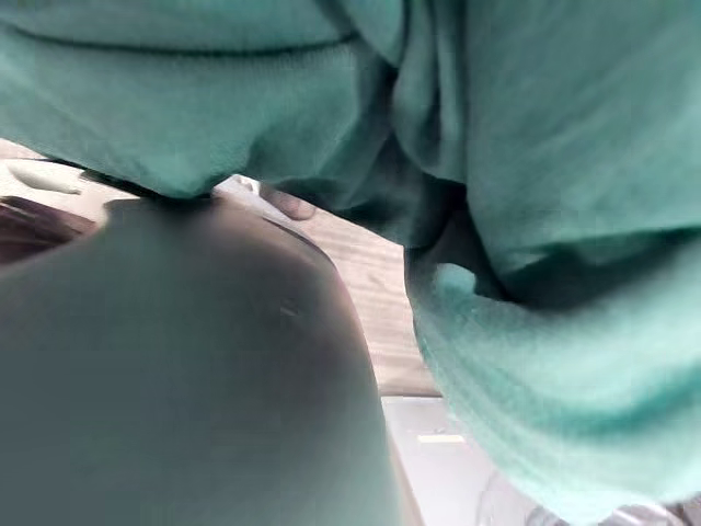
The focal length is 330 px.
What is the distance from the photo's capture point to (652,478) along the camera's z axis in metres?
0.06

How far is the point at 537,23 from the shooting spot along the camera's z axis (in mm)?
38

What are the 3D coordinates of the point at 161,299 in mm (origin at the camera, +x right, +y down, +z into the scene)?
(-51, 7, 85)

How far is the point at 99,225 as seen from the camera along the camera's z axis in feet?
0.31

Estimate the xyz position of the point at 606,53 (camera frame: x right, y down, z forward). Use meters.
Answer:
(0.027, -0.024, 0.036)

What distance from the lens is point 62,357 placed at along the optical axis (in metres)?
0.06

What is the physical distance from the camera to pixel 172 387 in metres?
0.07

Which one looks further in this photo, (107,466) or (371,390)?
(371,390)

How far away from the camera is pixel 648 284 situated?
46 millimetres

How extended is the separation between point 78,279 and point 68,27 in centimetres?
5.1

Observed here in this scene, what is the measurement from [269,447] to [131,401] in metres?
0.03

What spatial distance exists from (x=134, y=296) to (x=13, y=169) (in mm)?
87

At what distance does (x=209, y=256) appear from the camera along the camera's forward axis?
0.307 ft

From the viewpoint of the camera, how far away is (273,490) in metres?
0.07

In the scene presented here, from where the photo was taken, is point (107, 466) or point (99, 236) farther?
point (99, 236)

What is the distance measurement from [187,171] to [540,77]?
0.248 ft

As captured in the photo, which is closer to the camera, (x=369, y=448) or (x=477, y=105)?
(x=477, y=105)

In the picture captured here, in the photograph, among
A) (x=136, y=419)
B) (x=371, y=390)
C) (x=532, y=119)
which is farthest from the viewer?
(x=371, y=390)

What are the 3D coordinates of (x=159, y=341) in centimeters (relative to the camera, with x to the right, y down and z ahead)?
(-4.8, 1.6, 7.9)

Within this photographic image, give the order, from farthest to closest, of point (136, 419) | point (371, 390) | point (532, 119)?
point (371, 390)
point (136, 419)
point (532, 119)

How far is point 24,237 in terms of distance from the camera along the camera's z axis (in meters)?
0.10

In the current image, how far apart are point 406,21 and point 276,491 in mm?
90

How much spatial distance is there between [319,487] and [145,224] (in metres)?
0.08
